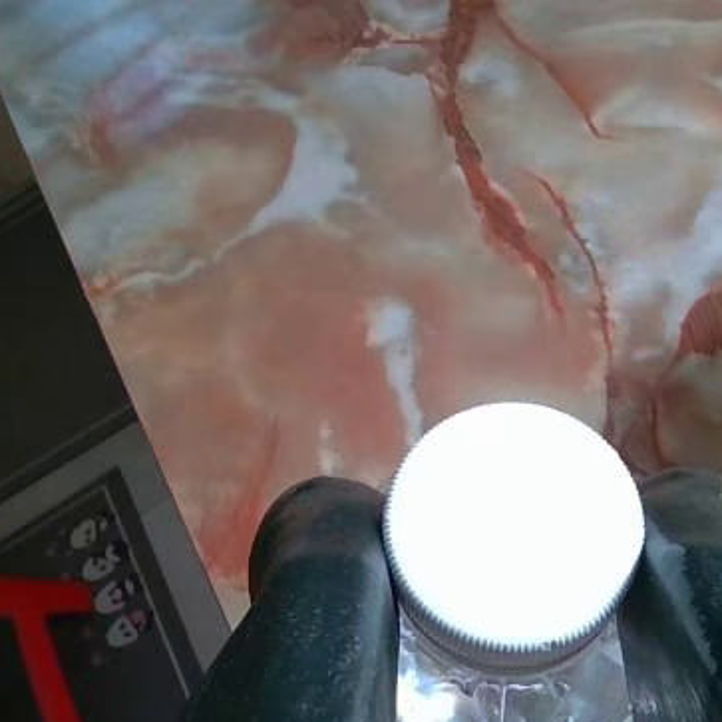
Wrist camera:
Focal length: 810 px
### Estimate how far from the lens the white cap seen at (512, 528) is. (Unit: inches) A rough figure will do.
Roughly 3 in from the viewpoint.

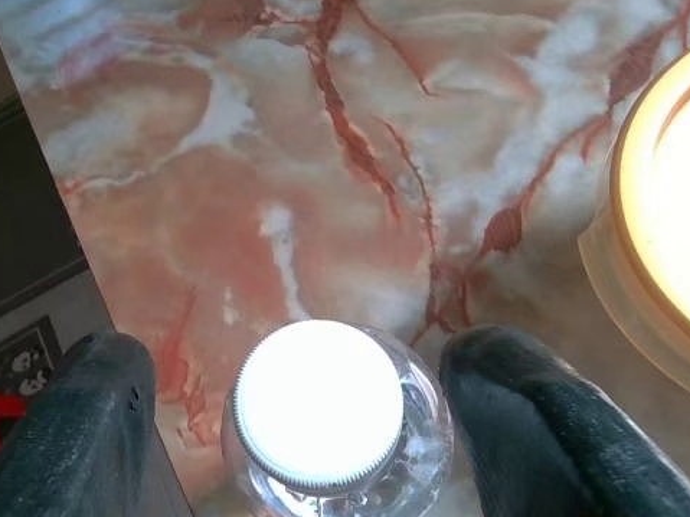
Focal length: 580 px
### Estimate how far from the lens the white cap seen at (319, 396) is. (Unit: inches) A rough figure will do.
Roughly 4 in from the viewpoint.

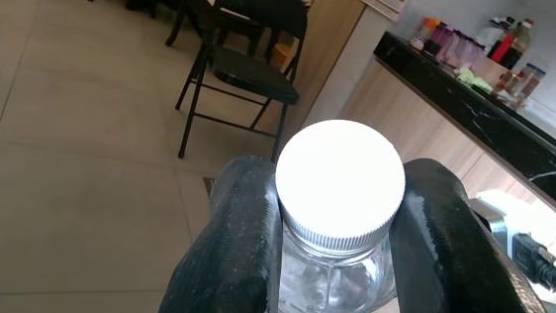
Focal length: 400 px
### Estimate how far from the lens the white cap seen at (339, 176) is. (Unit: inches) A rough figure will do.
Roughly 3 in from the viewpoint.

